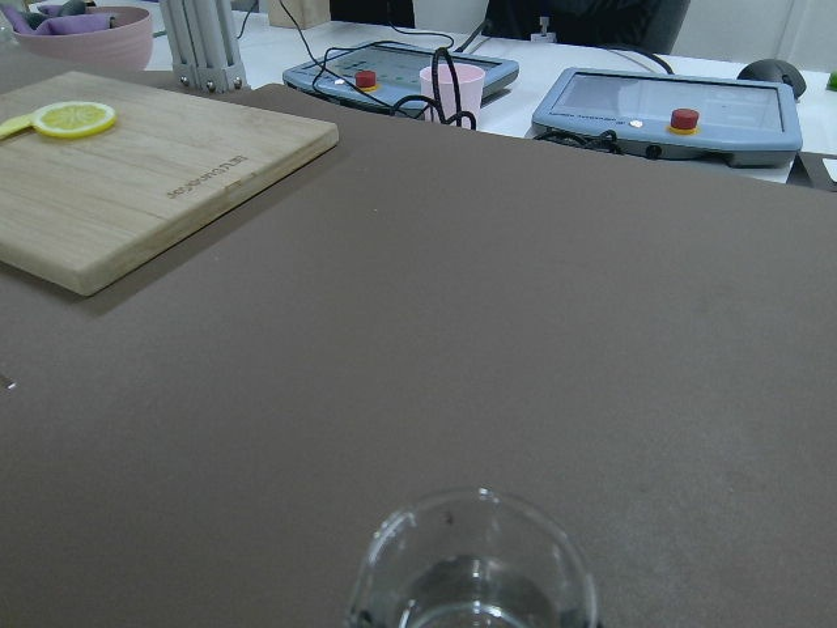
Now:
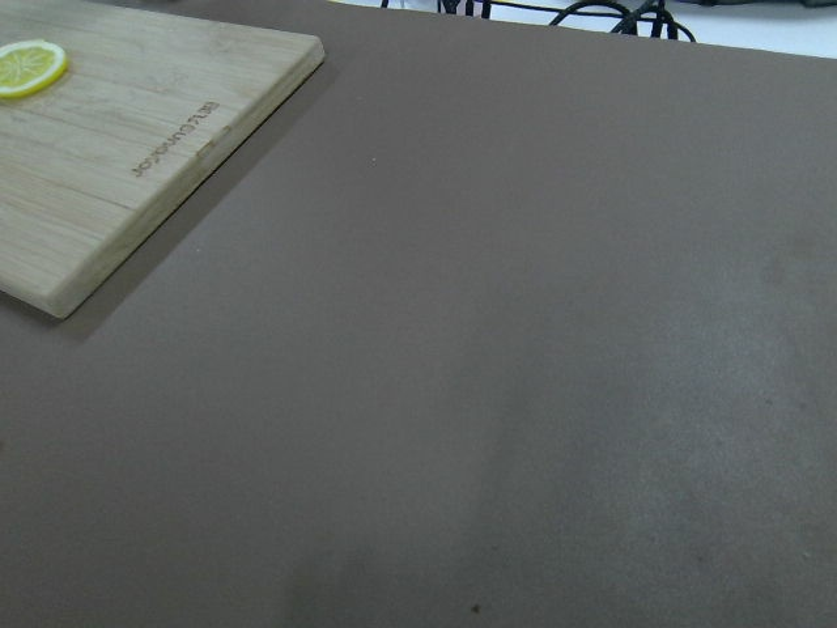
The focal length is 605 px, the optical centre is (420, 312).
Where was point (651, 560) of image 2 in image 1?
[602, 490]
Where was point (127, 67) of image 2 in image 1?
[168, 128]
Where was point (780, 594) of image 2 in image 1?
[710, 518]
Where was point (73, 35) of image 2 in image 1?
[123, 104]
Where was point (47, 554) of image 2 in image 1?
[47, 467]
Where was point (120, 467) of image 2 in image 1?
[127, 406]
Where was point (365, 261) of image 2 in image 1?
[364, 275]
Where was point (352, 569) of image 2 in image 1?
[338, 488]
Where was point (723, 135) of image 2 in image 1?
[661, 216]
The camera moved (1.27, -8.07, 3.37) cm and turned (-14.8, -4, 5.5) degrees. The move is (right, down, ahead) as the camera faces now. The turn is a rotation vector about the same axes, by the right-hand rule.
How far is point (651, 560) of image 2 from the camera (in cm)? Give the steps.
Same point in image 1: (602, 490)
Lens distortion: small
With the camera's turn undone = (602, 490) rotated by (14.8, 4, -5.5) degrees = (650, 311)
Shift in y = 311 − 560 = -249 px
Pixels from centre = 311 − 312 = -1 px
Depth = (focal length × move down − pixels from centre × move ahead) ÷ shift = (605 × (-8.07) − (-1) × 3.37) ÷ (-249) = (-4882.35 − (-3.37)) ÷ (-249) = -4878.98 ÷ (-249) = 19.6 cm
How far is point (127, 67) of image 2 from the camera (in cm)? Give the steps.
Same point in image 1: (168, 128)
Lens distortion: small
With the camera's turn undone = (168, 128) rotated by (14.8, 4, -5.5) degrees = (165, -26)
Shift in y = -26 − 67 = -93 px
Pixels from centre = -26 − 312 = -338 px
Depth = (focal length × move down − pixels from centre × move ahead) ÷ shift = (605 × (-8.07) − (-338) × 3.37) ÷ (-93) = (-4882.35 − (-1139.06)) ÷ (-93) = -3743.29 ÷ (-93) = 40.3 cm
